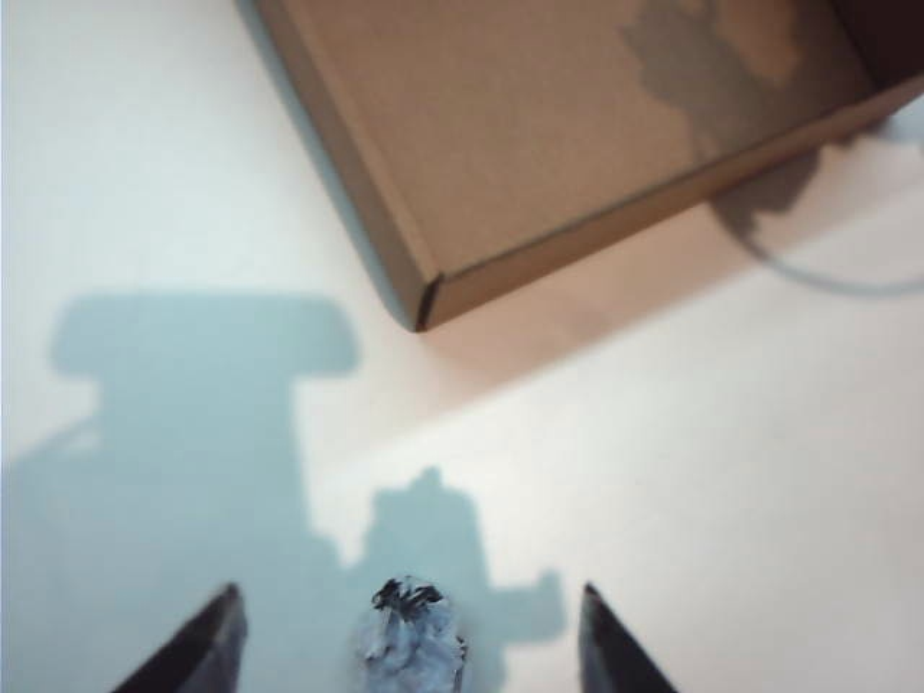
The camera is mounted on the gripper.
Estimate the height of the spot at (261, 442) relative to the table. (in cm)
0.0 cm
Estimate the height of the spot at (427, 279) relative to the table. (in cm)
5.8 cm
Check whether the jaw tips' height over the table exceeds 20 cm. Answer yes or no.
no
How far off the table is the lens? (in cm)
21.0 cm
